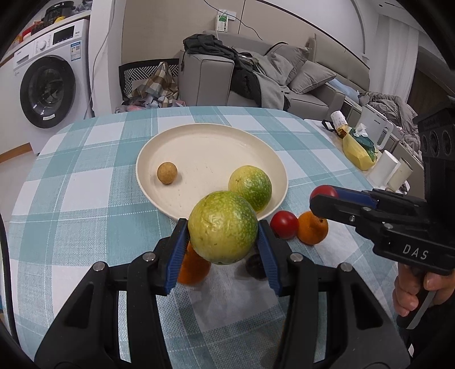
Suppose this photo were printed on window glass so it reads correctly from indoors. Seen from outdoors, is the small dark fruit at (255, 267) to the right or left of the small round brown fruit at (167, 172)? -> left
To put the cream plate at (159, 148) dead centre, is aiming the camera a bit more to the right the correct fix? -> no
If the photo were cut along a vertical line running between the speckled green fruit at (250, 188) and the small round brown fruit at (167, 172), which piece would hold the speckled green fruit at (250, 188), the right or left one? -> right
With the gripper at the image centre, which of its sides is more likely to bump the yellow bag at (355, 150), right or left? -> right
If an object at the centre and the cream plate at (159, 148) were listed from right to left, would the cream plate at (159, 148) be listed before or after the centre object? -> after
